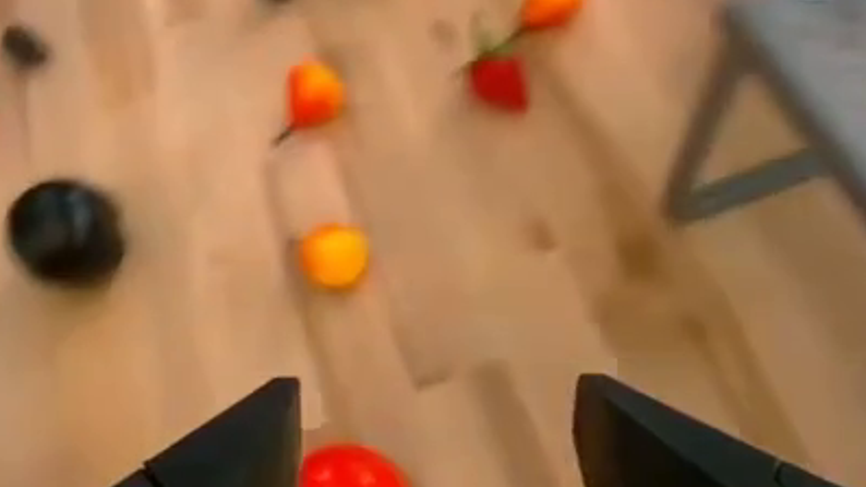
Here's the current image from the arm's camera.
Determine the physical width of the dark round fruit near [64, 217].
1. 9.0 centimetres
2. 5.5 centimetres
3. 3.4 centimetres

2

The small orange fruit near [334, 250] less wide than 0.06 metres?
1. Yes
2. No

1

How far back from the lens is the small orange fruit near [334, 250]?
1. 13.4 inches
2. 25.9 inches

1

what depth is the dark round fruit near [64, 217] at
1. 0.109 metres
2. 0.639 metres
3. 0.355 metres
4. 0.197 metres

3

